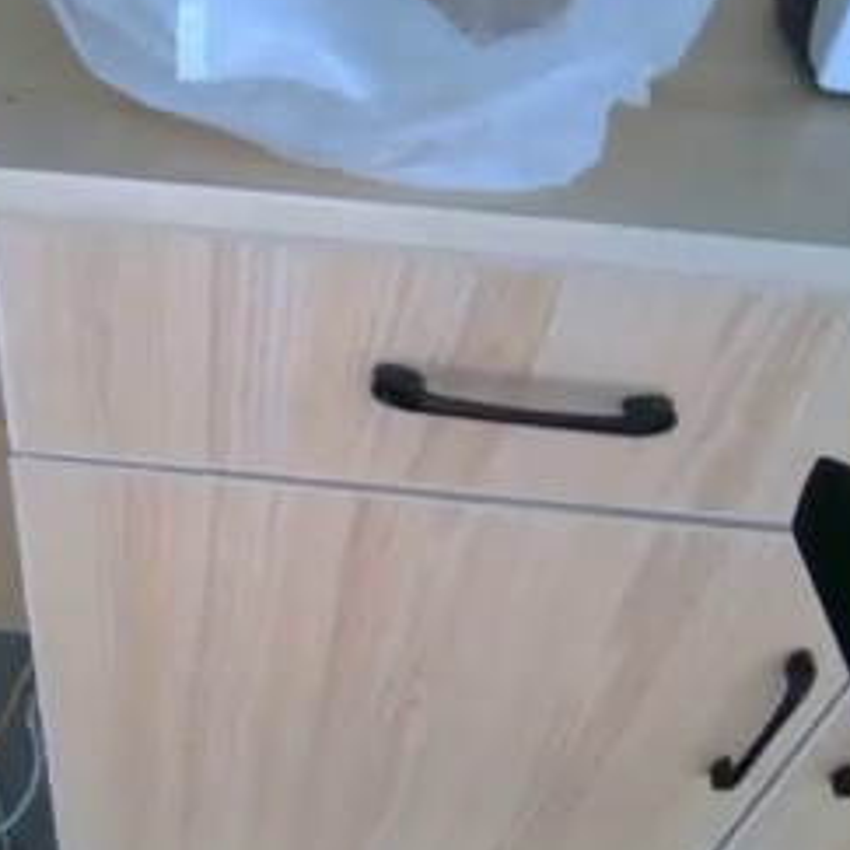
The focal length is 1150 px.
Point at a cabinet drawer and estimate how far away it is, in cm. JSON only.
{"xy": [400, 697], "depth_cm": 66.7}
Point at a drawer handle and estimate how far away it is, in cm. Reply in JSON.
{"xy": [400, 383], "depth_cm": 48.4}
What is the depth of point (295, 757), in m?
0.721
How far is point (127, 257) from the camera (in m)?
0.456
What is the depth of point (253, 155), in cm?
44.4
